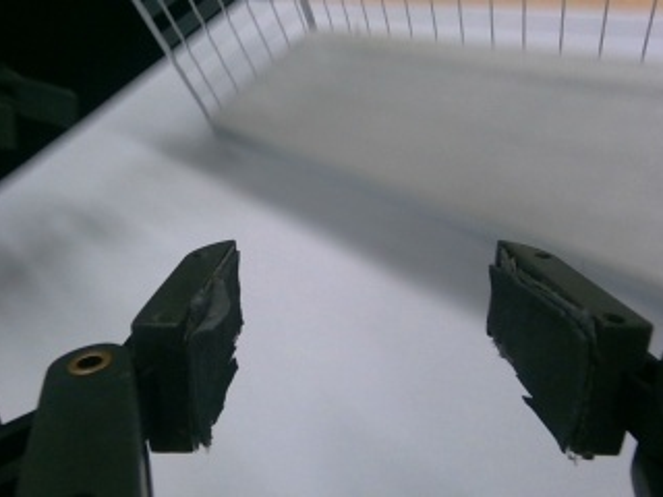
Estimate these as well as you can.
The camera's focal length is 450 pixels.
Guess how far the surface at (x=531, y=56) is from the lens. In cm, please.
32.7 centimetres.

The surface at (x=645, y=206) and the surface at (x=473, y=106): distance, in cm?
13.1 centimetres.

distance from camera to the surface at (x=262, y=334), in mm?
270 millimetres.

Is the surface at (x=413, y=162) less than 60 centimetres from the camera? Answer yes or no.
Yes.

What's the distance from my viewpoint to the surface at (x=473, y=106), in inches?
12.3 inches.

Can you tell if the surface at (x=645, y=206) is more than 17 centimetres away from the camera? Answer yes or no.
Yes.

